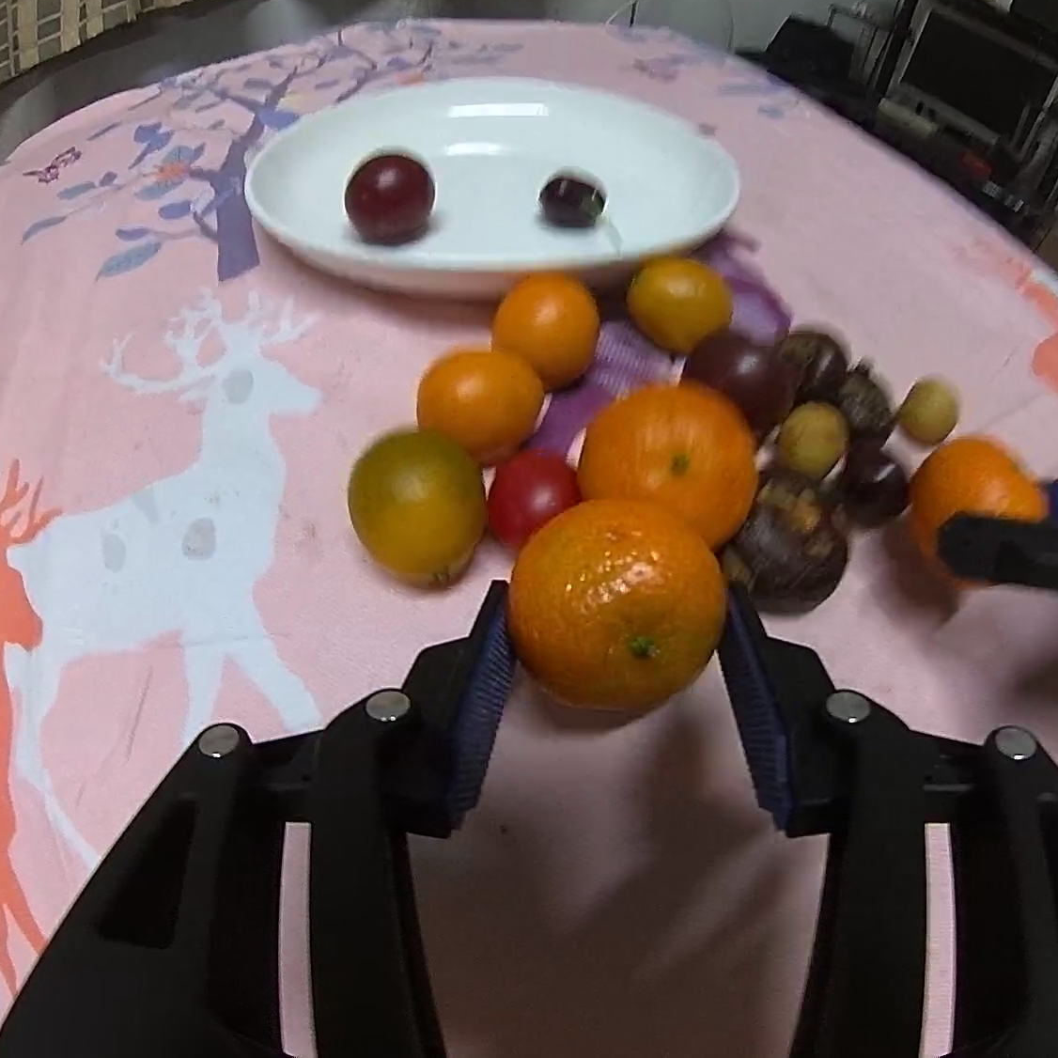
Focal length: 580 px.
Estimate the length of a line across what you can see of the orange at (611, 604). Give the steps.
Actual span: about 4.3 cm
Opposite edges: (507, 592), (725, 617)
Span in pixels = sqrt((725 - 507)^2 + (617 - 592)^2) = 219 px
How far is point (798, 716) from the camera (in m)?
0.08
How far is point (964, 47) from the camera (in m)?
1.01
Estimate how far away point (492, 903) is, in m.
0.10
